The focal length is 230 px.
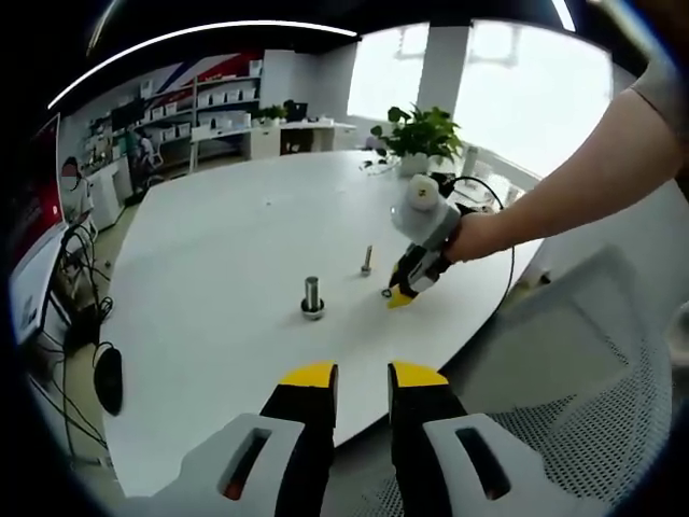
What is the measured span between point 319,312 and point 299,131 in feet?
12.94

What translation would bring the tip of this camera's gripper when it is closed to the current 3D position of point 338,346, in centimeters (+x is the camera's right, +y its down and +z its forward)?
(-2.6, 6.5, 17.7)

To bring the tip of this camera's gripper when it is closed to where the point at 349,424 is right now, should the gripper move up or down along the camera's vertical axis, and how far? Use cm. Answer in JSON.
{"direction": "down", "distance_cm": 13.7}

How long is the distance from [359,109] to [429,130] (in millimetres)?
3812

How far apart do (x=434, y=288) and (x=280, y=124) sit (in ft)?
11.52

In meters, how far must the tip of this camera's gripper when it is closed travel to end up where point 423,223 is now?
0.18

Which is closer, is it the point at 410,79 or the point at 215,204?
the point at 215,204

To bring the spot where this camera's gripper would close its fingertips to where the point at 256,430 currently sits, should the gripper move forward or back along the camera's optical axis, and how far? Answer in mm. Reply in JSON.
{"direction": "back", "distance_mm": 72}

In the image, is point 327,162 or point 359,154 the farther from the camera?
point 359,154

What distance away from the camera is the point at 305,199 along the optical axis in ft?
2.17

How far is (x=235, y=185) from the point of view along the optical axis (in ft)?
2.38

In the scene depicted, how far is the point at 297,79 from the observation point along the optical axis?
12.888 feet

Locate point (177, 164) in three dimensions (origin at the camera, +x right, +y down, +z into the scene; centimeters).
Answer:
(-395.2, -213.5, 342.7)

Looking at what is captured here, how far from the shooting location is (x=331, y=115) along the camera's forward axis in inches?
167.32

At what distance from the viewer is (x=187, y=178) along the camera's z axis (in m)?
0.81

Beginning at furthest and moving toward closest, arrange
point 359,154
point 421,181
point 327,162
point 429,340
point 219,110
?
point 219,110 > point 359,154 > point 327,162 > point 429,340 > point 421,181

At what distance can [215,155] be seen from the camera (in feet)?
12.75

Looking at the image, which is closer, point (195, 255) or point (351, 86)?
point (195, 255)

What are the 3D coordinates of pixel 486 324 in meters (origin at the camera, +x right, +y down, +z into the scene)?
(0.234, 0.114, 0.365)

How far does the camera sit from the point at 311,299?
314mm

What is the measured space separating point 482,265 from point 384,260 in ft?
0.83

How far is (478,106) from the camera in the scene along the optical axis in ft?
6.99

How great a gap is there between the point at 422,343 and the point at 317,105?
5.72 metres

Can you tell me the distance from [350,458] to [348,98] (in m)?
5.02

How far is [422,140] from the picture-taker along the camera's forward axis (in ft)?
2.83

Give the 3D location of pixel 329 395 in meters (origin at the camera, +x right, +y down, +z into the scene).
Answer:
(-0.012, 0.053, 0.079)

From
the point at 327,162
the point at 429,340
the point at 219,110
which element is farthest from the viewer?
the point at 219,110
